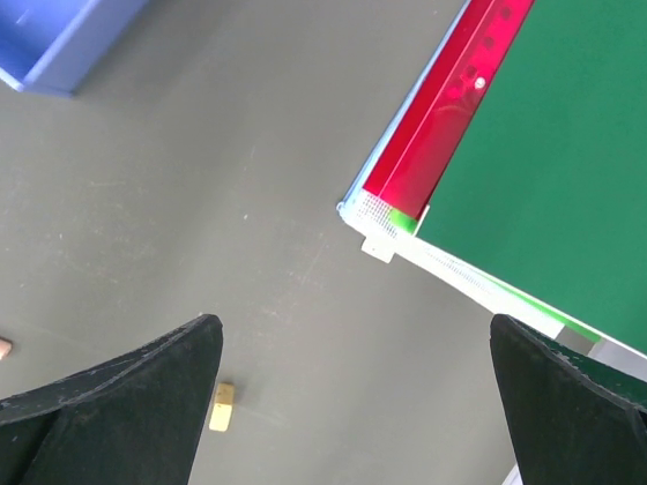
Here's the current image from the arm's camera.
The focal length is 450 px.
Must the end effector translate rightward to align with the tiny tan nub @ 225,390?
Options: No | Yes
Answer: No
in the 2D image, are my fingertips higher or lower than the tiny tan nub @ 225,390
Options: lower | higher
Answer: higher
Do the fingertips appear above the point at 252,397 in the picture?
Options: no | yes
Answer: yes
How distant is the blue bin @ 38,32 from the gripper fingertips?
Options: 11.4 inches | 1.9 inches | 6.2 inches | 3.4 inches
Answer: 11.4 inches
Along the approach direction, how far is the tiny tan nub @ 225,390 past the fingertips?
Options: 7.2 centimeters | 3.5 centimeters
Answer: 7.2 centimeters
